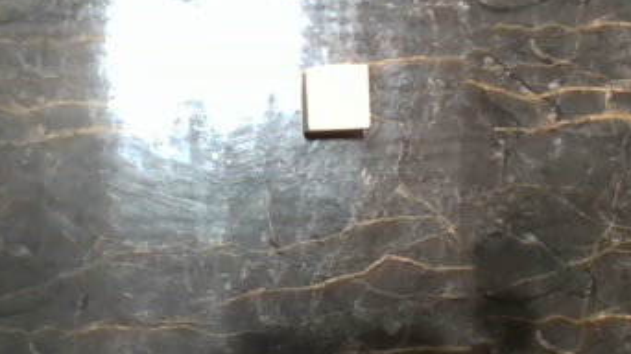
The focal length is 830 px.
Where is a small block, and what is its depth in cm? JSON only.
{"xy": [338, 113], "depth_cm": 39.5}
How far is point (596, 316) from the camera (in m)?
0.42
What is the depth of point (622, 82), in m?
0.42
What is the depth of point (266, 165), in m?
0.42
